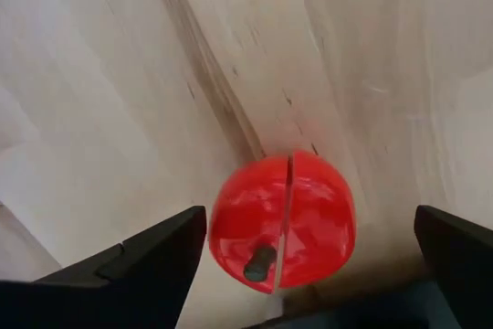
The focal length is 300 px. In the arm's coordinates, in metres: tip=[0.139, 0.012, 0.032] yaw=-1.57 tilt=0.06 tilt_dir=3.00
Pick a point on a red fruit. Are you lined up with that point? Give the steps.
Red fruit: pixel (282, 219)
Going straight down, the gripper lands at: (315, 217)
Gap right in the picture ≈ -0.012 m
Gap up in the picture ≈ 0.002 m
Picture right, in the arm's axes = (cos(yaw), sin(yaw)) = (cos(-1.57), sin(-1.57)) = (0.001, -1.000)
Picture up, in the arm's axes = (-sin(yaw), cos(yaw)) = (1.000, 0.001)
Move = gap right * picture right + gap up * picture up = -0.012 * (0.001, -1.000) + 0.002 * (1.000, 0.001) = (0.002, 0.012) m
Goal = tip + move = (0.139, 0.012) + (0.002, 0.012) = (0.141, 0.024) m
Distance to move = sqrt(0.002^2 + 0.012^2) = 0.012 m
Lined up (within 0.02 m)? 0.012 < 0.02, so yes
